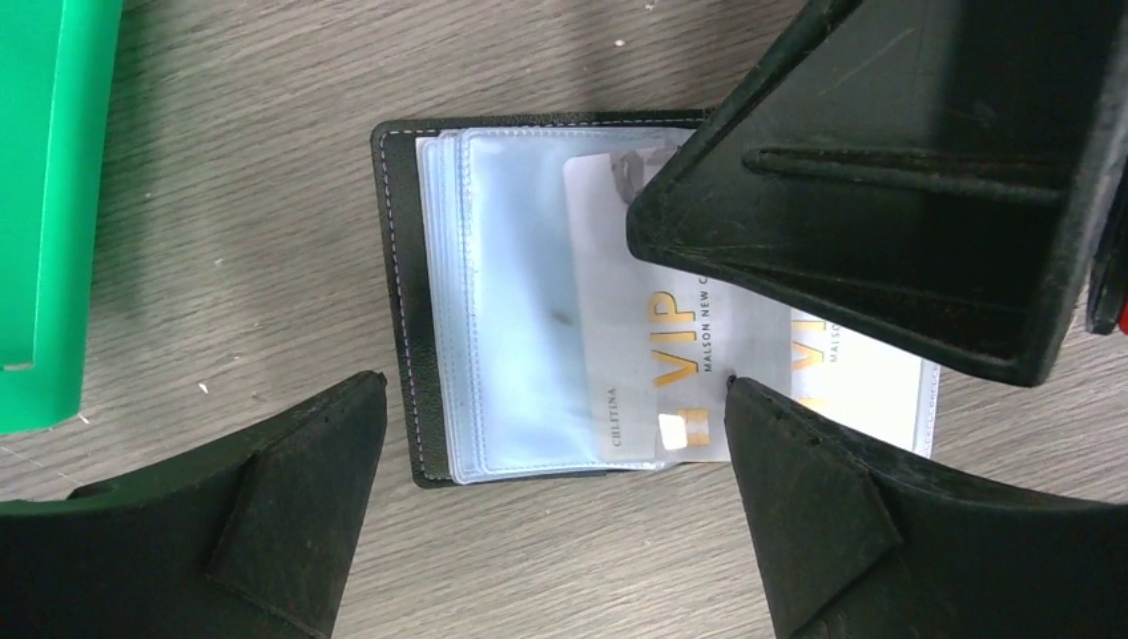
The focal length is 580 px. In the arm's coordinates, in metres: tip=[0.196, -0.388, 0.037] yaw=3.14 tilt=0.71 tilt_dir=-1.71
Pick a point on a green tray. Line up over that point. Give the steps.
Green tray: pixel (56, 32)
Going straight down, the gripper lands at: (550, 382)
Error right in the picture ≈ -0.098 m
Error up in the picture ≈ 0.080 m
Picture right, in the arm's axes = (cos(yaw), sin(yaw)) = (cos(3.14), sin(3.14)) = (-1.000, 0.002)
Picture up, in the arm's axes = (-sin(yaw), cos(yaw)) = (-0.002, -1.000)
Move = error right · picture right + error up · picture up = -0.098 · (-1.000, 0.002) + 0.080 · (-0.002, -1.000) = (0.098, -0.080) m
New position = tip + move = (0.196, -0.388) + (0.098, -0.080) = (0.294, -0.468) m
Length of the move = √(0.098² + (-0.080)²) = 0.127 m
Already lined up (within 0.02 m)? 0.127 ≥ 0.02, so no
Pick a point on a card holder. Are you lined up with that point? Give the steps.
Card holder: pixel (397, 133)
Going straight down, the gripper lands at: (550, 382)
Error right in the picture ≈ -0.040 m
Error up in the picture ≈ 0.067 m
Picture right, in the arm's axes = (cos(yaw), sin(yaw)) = (cos(3.14), sin(3.14)) = (-1.000, 0.002)
Picture up, in the arm's axes = (-sin(yaw), cos(yaw)) = (-0.002, -1.000)
Move = error right · picture right + error up · picture up = -0.040 · (-1.000, 0.002) + 0.067 · (-0.002, -1.000) = (0.040, -0.067) m
New position = tip + move = (0.196, -0.388) + (0.040, -0.067) = (0.236, -0.455) m
Length of the move = √(0.040² + (-0.067)²) = 0.078 m
Lined up (within 0.02 m)? 0.078 ≥ 0.02, so no
